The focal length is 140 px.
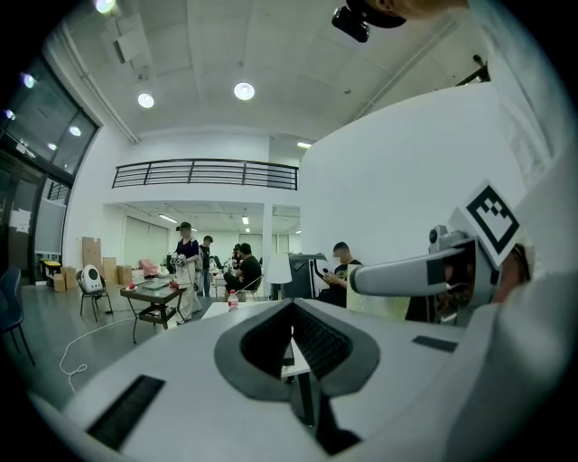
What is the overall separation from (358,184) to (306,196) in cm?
161.5

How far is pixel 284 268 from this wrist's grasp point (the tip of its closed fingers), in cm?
72.1

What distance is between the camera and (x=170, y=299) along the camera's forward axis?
1.040 metres

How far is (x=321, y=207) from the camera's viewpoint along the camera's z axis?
2449 millimetres

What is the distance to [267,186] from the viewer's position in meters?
3.502

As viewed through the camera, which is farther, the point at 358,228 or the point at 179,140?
the point at 179,140

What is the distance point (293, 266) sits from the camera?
1.704 m

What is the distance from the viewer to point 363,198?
58.47 inches

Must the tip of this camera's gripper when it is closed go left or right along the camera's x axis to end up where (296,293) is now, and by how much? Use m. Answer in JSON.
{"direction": "right", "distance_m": 0.103}

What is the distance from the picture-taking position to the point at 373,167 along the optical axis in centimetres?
130.4

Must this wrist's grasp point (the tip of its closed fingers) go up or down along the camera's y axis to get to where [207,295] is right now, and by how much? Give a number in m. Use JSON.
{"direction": "down", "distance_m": 1.632}

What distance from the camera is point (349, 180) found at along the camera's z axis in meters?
1.714

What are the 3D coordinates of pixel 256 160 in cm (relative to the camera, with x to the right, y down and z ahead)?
(-89.7, -203.9, 360.8)

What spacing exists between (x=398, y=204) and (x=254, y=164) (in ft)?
11.586

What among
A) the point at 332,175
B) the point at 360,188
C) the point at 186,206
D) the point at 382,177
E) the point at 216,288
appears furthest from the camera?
the point at 186,206

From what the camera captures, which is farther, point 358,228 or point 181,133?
point 181,133

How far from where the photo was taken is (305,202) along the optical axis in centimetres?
314.2

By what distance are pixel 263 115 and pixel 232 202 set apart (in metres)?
2.864

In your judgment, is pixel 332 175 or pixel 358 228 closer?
pixel 358 228

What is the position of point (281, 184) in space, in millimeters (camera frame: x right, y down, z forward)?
(-189, -1289, 3661)

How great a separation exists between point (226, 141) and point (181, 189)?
6.494ft

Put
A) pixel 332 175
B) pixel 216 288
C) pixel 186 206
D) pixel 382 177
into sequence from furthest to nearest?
pixel 186 206 → pixel 216 288 → pixel 332 175 → pixel 382 177

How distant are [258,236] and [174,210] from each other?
4.304 meters

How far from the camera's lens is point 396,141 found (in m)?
0.986

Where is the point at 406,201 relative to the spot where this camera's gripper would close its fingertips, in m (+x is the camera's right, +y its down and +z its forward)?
(1.053, -0.314, 0.865)

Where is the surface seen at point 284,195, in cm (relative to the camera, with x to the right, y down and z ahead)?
(-8.2, -91.6, 343.9)

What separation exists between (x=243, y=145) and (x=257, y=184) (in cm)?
142.9
